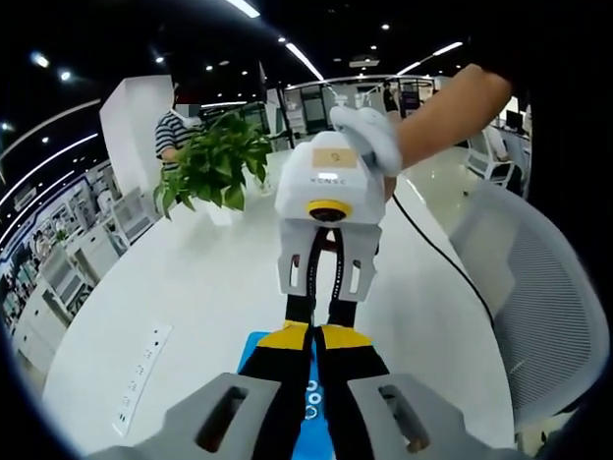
- How far back from the lens is the point at (185, 370)? Reply in plain English.
- I'd say 243 millimetres.
- please estimate depth for the point at (316, 108)
Reply in plain English.
- The camera is 5551 millimetres from the point at (316, 108).
- Compute the norm of the vector from the point at (185, 370) to the point at (316, 108). Reply in plain English.
- Somewhere around 6618 millimetres.
- Give me the direct distance from the point at (263, 228) to the point at (294, 282). Reply in plain English.
- That's roughly 436 millimetres.
- How far away from the viewer does the point at (474, 242) sit? Reply in plain English.
- That's 324 millimetres.
- Tell me the distance from the viewpoint to the point at (263, 228). Reply in plain English.
- Approximately 589 millimetres.
- Which is the more distant of the point at (294, 282) and the point at (270, 285)? Reply in plain English.
- I'd go with the point at (270, 285).
